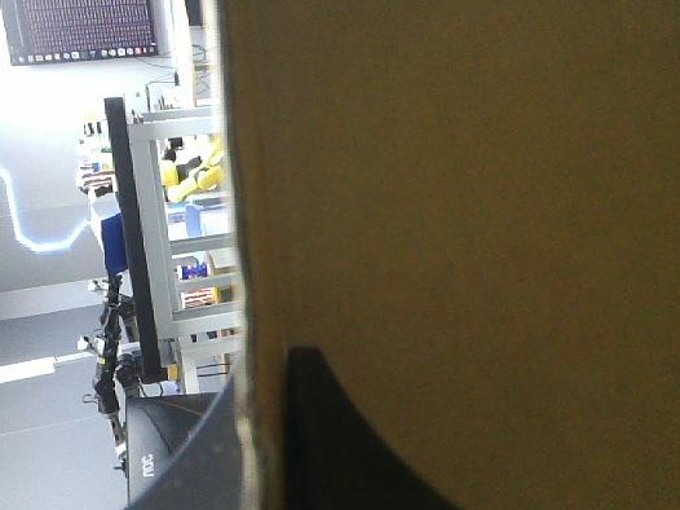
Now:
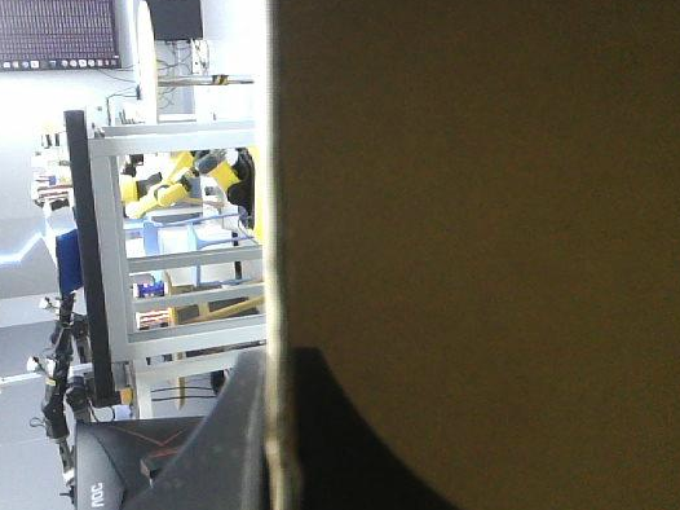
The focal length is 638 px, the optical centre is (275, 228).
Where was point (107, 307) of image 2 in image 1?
[152, 287]
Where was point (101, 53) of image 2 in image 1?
[139, 41]
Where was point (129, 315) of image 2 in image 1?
[173, 294]
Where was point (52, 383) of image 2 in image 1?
[102, 361]
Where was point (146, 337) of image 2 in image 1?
[191, 315]
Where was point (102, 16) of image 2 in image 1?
[139, 4]
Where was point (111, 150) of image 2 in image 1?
[151, 135]
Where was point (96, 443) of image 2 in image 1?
[145, 417]
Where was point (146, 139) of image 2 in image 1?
[185, 122]
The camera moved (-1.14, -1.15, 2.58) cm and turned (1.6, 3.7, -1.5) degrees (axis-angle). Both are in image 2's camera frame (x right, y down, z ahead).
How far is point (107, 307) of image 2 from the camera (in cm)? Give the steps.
Same point in image 1: (152, 287)
Lens distortion: small
Corrected for the turn = (152, 287) rotated by (-1.6, -3.7, 1.5) degrees = (106, 302)
Shift in y = 302 - 307 = -5 px, too small to triangulate
Depth ≈ 181.1 cm
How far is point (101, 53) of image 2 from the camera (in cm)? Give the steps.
Same point in image 1: (139, 41)
Lens distortion: small
Corrected for the turn = (139, 41) rotated by (-1.6, -3.7, 1.5) degrees = (101, 53)
Shift in x = 101 - 101 = 0 px, too small to triangulate
Depth ≈ 521.7 cm
